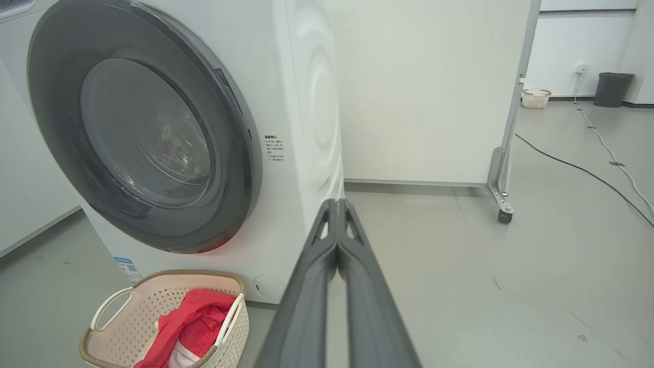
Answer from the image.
Prompt: what is distance of the point at (370,67) to the camera
Response: 80.2 cm

Prompt: How far away does the point at (584,251) sit from the point where this was shot?
Response: 67.0 cm

Prompt: Where along the depth axis is the point at (383,23), counting from the camera?
Response: 73.5 cm

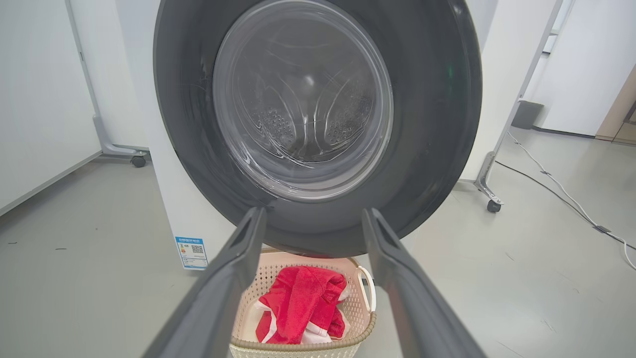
Prompt: what is distance of the point at (152,75) to the camera
Response: 37.6 cm

Prompt: How far away does the point at (560,102) sit from the point where this was shot?
Response: 223.9 cm

Prompt: Where along the depth axis is the point at (212,126), counting from the camera?
Response: 42.7 cm

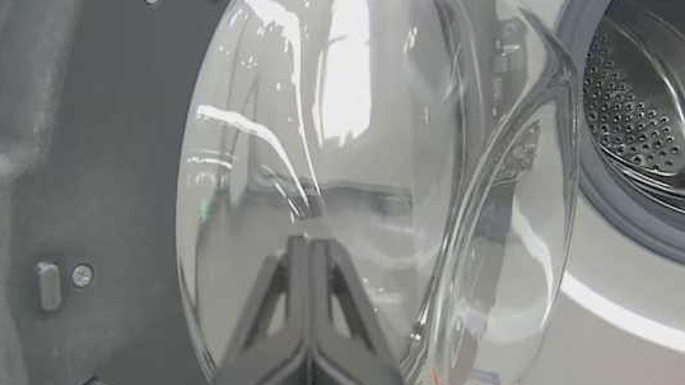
Prompt: what is distance of the point at (189,22) to the camera
Response: 23.5 cm

Prompt: How far away does the point at (49,106) sit from the point where this was shot?
Response: 19.9 cm

Prompt: Where along the depth axis is the point at (169,295), counting from the camera?
Response: 24.2 cm

